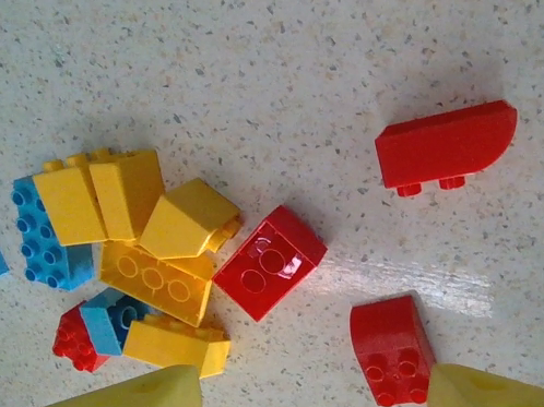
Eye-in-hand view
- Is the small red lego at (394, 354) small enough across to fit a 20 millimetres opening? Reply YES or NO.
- NO
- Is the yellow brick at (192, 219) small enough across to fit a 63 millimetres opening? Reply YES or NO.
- YES
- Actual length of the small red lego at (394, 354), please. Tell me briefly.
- Maybe 49 millimetres.
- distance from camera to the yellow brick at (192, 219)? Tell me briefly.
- Depth: 191 millimetres.
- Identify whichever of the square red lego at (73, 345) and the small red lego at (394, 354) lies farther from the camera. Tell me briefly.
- The more distant is the square red lego.
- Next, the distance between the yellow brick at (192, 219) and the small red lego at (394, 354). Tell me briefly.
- I get 111 millimetres.
